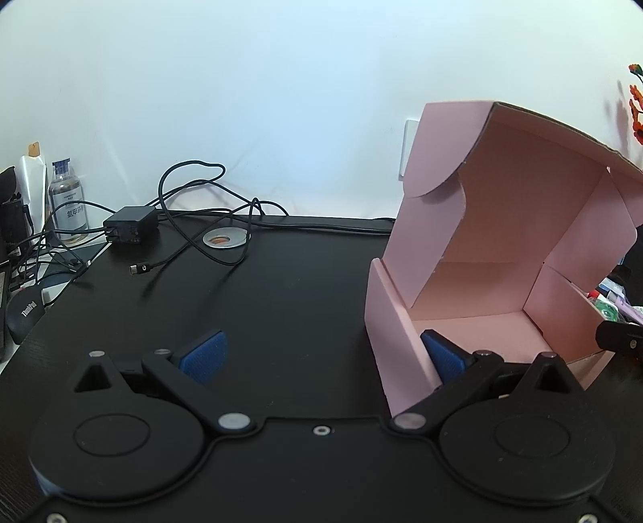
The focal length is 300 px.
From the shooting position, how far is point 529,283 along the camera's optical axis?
226mm

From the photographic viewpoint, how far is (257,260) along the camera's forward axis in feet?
1.030

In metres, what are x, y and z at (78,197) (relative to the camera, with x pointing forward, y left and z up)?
(0.378, 0.418, 0.111)

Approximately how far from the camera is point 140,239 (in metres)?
0.320

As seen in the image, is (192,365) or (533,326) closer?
(192,365)

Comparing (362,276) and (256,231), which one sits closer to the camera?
(362,276)

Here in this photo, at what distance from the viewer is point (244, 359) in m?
0.191

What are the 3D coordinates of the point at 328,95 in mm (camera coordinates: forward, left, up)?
(378, -9, 235)

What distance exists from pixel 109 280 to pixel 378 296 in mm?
262

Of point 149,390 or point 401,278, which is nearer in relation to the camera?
point 149,390

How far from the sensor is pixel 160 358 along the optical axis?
0.084m

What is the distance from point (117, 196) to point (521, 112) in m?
0.541

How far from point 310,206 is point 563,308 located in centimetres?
36.5

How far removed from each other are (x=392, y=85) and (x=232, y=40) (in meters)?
0.241

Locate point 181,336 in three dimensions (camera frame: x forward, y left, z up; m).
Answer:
(0.202, 0.105, -0.055)

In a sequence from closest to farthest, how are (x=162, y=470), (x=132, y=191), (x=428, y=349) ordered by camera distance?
(x=162, y=470), (x=428, y=349), (x=132, y=191)

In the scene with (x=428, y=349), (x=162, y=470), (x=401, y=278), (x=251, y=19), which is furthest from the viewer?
(x=251, y=19)

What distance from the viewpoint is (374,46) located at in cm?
34.4

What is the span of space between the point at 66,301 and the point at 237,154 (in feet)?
0.999

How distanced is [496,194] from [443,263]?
0.208 feet

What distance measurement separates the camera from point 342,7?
31.3 cm

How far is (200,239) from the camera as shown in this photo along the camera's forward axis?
0.343 meters

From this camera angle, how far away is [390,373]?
159 millimetres
